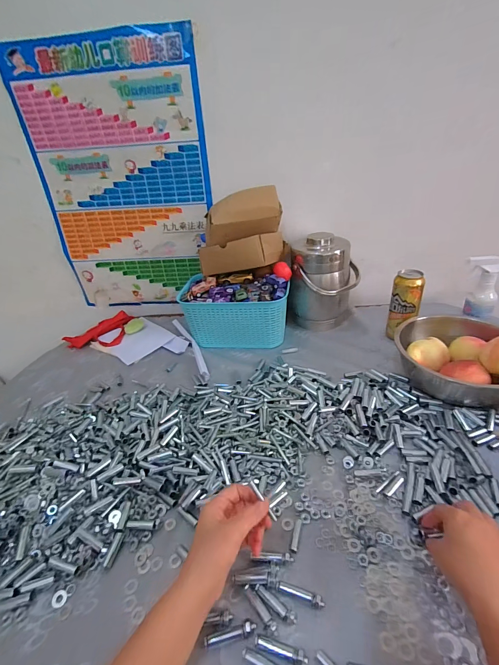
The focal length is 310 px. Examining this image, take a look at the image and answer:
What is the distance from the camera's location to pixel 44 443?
541 millimetres

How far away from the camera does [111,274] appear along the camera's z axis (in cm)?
96.9

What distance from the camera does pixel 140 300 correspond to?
1.006m

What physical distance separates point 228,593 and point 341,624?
0.423 feet

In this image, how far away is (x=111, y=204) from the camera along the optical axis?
2.824 feet

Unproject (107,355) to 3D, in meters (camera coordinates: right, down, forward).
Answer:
(-0.385, 0.064, 0.841)

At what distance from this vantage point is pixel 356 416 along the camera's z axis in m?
0.545

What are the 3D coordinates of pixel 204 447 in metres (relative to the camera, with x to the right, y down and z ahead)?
(-0.075, 0.193, 0.519)

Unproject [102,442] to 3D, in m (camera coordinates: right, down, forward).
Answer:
(-0.260, 0.195, 0.547)

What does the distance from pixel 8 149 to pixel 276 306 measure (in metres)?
0.834

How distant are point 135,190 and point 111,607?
2.837ft

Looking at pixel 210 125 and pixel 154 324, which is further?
pixel 154 324

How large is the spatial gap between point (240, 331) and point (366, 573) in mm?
531

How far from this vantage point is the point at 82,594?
382mm

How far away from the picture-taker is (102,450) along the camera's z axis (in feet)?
1.745

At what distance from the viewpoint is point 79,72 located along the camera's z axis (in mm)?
705

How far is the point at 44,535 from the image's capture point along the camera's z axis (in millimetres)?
433

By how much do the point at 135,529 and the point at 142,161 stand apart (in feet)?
2.674

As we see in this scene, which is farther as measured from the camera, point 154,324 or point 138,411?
point 154,324

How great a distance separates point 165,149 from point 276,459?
2.521 ft

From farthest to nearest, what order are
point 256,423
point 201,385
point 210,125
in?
1. point 210,125
2. point 201,385
3. point 256,423

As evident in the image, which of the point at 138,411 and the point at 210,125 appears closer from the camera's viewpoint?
the point at 138,411

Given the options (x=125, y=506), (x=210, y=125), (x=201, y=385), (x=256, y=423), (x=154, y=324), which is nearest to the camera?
(x=125, y=506)
